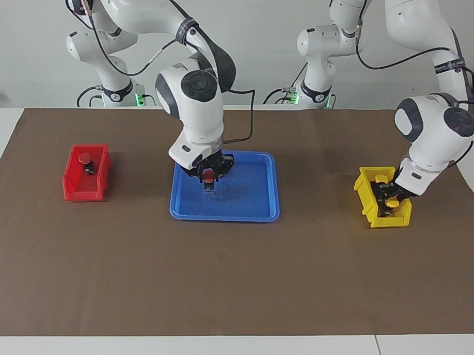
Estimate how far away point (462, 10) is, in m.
1.61
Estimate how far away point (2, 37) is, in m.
1.62
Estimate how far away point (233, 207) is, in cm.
99.1
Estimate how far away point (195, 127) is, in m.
0.63
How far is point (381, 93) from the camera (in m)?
2.04
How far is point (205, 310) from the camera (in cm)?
81.6
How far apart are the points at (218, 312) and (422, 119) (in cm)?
67.1
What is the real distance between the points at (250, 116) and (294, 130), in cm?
17.4
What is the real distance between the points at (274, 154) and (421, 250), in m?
0.52
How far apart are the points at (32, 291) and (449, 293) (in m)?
1.11
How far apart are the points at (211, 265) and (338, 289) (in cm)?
34.7
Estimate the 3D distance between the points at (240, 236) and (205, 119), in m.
0.45
